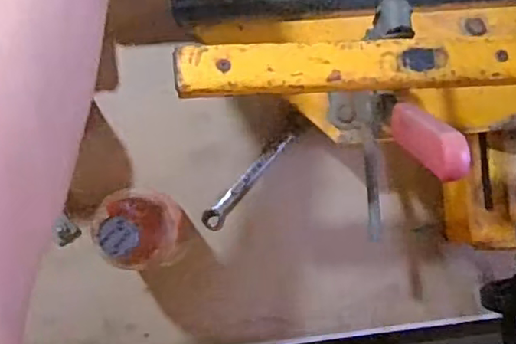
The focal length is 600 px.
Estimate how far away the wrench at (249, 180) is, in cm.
60.1
